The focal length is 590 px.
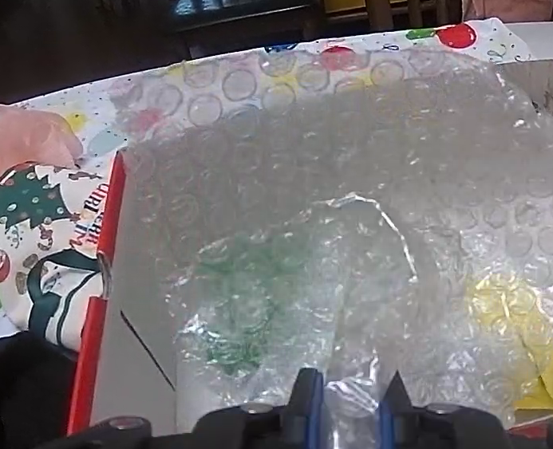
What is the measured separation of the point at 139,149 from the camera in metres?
0.343

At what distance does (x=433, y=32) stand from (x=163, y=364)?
425mm

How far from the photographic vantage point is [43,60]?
2.713m

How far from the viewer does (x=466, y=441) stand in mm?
83

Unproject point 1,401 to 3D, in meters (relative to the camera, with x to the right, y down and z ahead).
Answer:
(-0.174, 0.107, 0.333)

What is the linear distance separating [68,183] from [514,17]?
834mm

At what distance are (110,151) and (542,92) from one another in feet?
1.267

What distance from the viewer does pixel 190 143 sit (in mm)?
345

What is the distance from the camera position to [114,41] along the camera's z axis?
8.683 feet

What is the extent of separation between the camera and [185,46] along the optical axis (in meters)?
1.589

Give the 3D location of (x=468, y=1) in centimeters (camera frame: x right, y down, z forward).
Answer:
(32.9, -39.6, 96.2)

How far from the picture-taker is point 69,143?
49.2 centimetres

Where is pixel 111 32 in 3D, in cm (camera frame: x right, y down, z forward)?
(-82.0, -93.0, 273.2)

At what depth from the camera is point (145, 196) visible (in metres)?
0.357

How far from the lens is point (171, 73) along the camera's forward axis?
624mm
